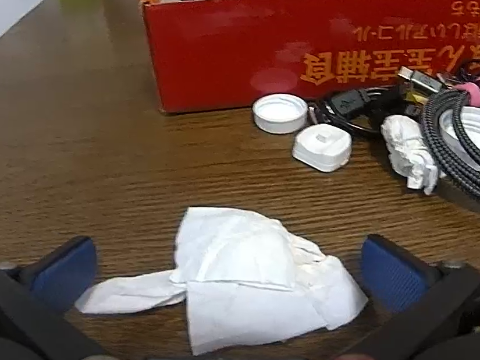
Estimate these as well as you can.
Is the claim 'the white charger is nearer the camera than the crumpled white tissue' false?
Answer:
Yes.
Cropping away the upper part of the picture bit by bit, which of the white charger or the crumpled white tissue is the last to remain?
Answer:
The crumpled white tissue.
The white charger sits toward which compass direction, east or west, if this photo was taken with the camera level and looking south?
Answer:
West.
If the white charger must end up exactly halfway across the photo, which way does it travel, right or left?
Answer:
Left.
